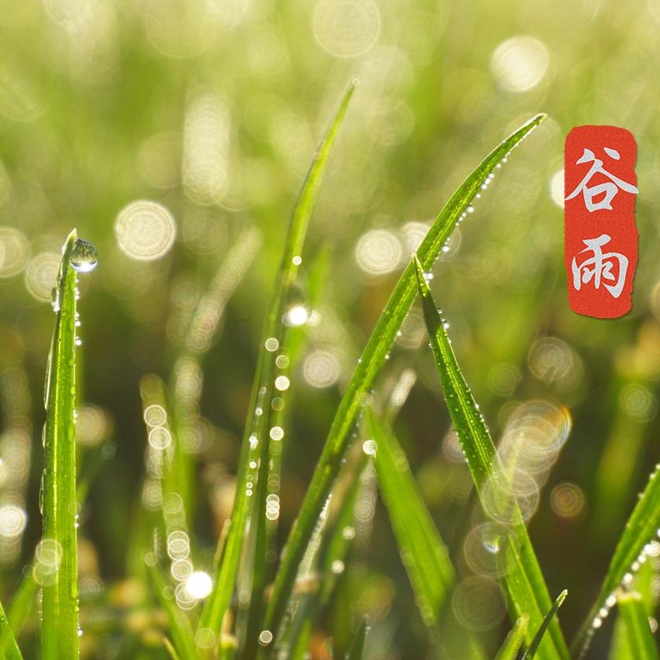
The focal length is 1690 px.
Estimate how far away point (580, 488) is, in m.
0.243
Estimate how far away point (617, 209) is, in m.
0.234
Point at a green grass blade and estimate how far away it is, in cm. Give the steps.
Location: (263, 385)
Opposite edges: (214, 635), (354, 81)
Size in pixels = √((354 − 214)² + (635 − 81)²) = 571 px
Physical size ≈ 6.0 cm
Distance from the camera = focal length × physical size ÷ size in pixels = 1690 × 6.0 ÷ 571 = 17.8 cm
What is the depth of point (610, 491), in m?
0.237
